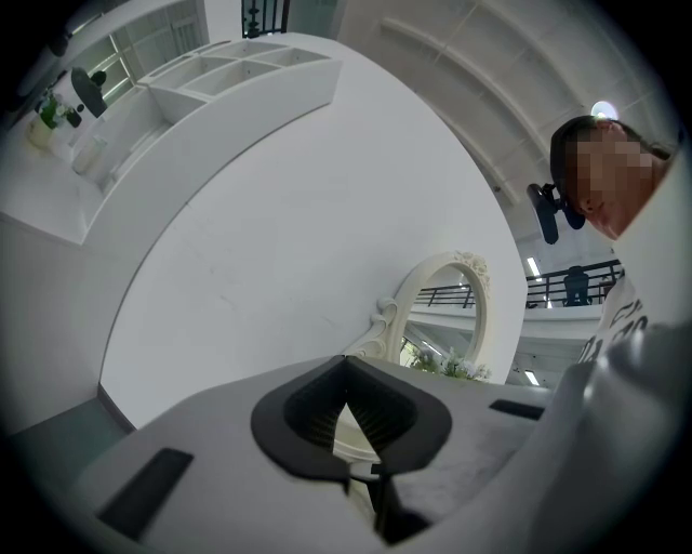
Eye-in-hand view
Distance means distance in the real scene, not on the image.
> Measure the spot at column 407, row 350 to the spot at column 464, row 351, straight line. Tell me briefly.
roughly 33.5 cm
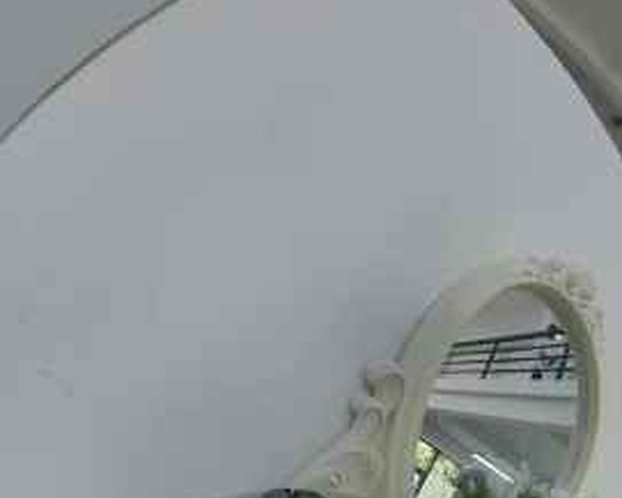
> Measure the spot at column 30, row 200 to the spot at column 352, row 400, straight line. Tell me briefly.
roughly 61.2 cm
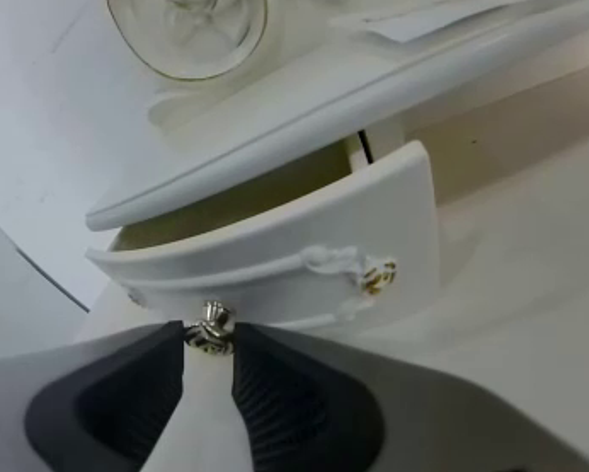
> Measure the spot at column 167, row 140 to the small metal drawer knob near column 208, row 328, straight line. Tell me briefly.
roughly 19.4 cm
